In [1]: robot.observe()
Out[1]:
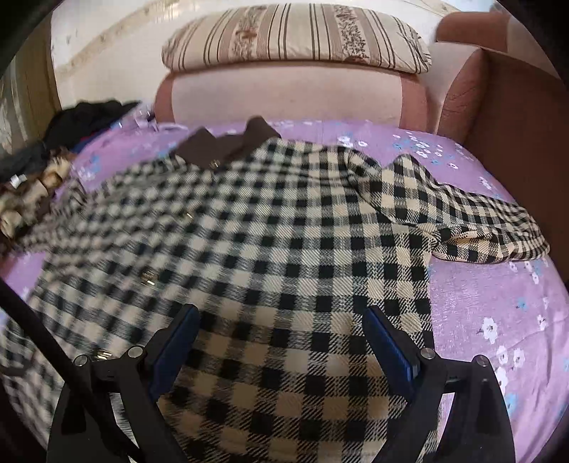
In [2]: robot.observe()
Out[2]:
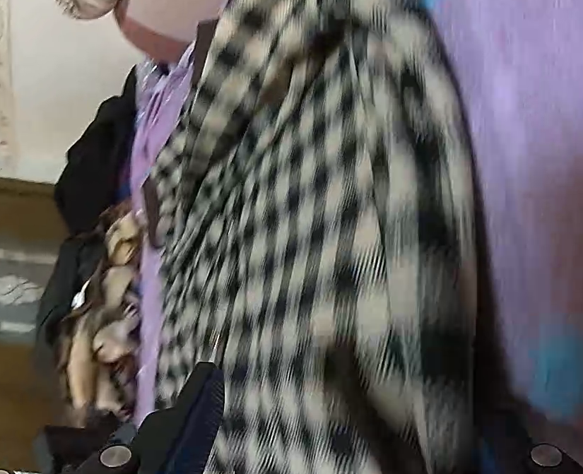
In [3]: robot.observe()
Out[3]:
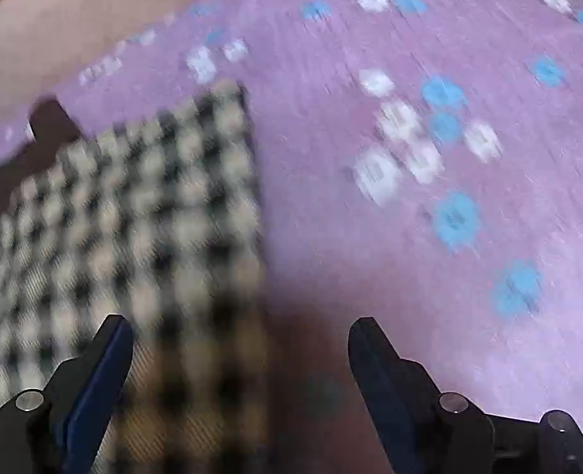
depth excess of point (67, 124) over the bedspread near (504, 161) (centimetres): 11.5
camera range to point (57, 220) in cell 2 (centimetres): 138.5
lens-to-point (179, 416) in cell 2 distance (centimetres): 9.0
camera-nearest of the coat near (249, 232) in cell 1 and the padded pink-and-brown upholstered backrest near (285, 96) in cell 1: coat
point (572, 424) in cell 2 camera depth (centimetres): 7.0
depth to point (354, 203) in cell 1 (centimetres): 20.9
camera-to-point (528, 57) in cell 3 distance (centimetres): 20.0
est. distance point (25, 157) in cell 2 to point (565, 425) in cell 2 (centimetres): 180.3
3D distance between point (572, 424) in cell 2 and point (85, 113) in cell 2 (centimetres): 150.6
